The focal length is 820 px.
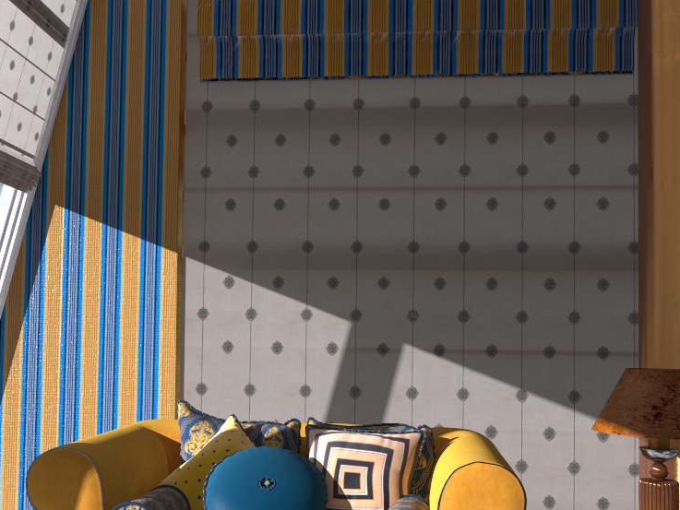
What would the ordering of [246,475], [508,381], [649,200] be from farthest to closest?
[508,381], [649,200], [246,475]

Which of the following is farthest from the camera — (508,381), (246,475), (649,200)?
(508,381)

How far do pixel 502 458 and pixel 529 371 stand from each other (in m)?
1.96

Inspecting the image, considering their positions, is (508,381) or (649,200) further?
(508,381)

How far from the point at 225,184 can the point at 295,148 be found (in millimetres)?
503

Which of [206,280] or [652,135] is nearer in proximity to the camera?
[652,135]

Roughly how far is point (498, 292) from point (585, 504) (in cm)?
137

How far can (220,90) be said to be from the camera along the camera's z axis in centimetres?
529

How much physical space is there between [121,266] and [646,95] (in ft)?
10.6

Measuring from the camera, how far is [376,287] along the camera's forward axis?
5.09 metres

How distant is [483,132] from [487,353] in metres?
1.37

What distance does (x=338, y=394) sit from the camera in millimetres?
5035

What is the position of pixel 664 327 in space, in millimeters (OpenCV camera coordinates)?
(1289, 291, 3291)

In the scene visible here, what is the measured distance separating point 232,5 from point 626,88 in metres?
2.48

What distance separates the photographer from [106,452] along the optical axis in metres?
3.13

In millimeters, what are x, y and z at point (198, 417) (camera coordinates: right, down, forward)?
(-625, 719, 3570)

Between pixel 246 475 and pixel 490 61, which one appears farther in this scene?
pixel 490 61

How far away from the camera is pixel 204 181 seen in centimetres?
523

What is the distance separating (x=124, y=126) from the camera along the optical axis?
527 centimetres

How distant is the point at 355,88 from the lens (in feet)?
17.2

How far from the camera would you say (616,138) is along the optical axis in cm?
509

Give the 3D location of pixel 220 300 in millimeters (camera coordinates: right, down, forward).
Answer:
(-759, 286, 5147)

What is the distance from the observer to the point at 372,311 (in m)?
5.08
